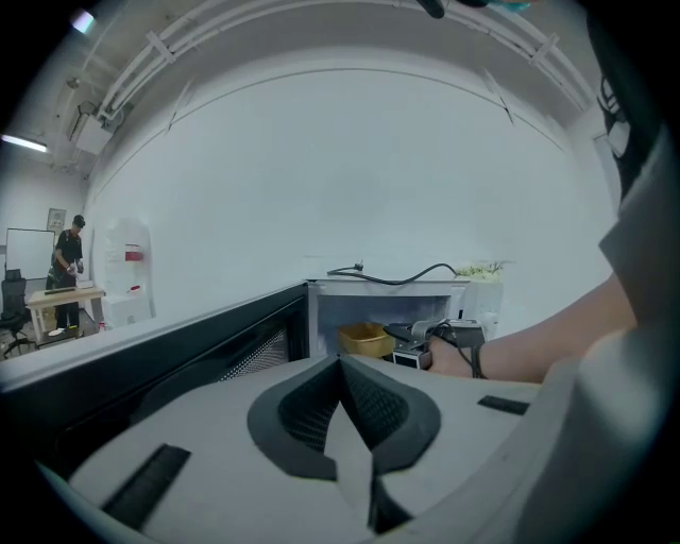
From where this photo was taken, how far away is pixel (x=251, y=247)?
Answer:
27.1 inches
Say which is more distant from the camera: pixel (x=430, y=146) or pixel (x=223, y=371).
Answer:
Pixel (x=430, y=146)
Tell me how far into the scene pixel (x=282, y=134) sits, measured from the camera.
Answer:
25.4 inches
